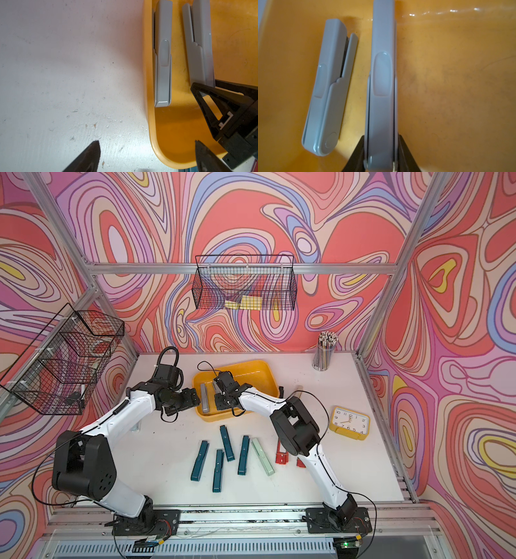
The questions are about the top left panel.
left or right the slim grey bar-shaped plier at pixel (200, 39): right
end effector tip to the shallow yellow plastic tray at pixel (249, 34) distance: 31 cm
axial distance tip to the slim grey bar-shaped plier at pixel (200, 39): 12 cm
